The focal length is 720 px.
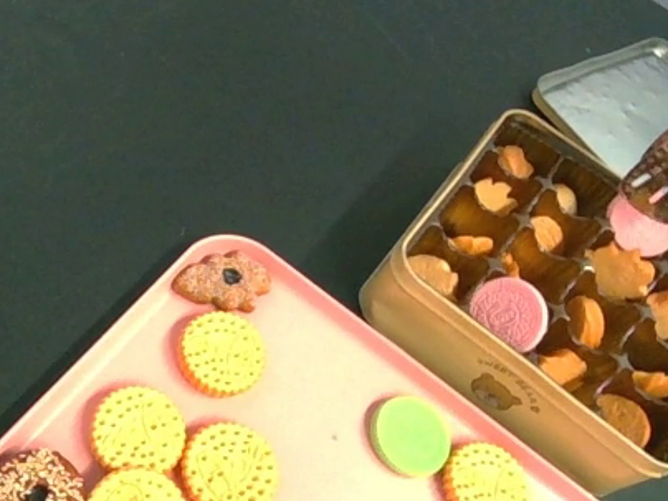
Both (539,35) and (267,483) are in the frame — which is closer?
(267,483)

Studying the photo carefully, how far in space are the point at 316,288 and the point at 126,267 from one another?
0.11 metres

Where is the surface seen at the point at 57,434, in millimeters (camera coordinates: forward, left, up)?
(327, 133, -89)

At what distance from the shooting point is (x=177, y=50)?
19.71 inches

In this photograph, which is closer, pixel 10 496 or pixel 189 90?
pixel 10 496

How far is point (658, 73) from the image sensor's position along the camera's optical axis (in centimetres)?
70.1

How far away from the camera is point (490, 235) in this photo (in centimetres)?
45.9

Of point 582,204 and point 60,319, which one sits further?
point 582,204

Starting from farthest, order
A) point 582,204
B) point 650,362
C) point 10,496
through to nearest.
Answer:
point 582,204
point 650,362
point 10,496

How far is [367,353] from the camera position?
419 millimetres

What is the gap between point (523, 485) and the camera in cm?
40.1

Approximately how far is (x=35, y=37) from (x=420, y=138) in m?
0.28

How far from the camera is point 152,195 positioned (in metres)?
0.43

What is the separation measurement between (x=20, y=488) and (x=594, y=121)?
1.698 feet

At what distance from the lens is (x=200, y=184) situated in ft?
1.46

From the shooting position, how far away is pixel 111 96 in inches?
17.95

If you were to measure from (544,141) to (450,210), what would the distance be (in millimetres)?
99

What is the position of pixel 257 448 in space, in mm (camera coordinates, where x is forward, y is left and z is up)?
(354, 39, -98)

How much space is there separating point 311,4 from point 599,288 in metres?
0.30

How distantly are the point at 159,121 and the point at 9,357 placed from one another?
189mm

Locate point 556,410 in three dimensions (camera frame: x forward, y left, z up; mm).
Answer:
(398, -113, -84)

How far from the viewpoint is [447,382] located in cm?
42.7

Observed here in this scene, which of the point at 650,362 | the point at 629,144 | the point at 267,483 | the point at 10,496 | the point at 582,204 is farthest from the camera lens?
the point at 629,144
